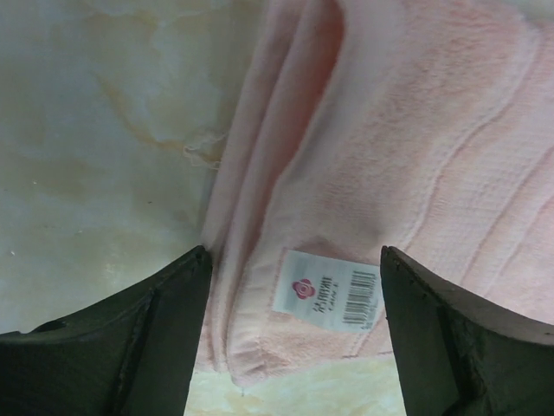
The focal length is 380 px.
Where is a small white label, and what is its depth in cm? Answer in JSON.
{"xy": [327, 294], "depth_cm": 15.7}
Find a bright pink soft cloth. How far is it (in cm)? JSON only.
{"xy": [442, 134], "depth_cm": 14.5}
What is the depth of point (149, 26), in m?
0.107
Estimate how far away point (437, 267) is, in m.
0.182
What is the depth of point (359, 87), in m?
0.127
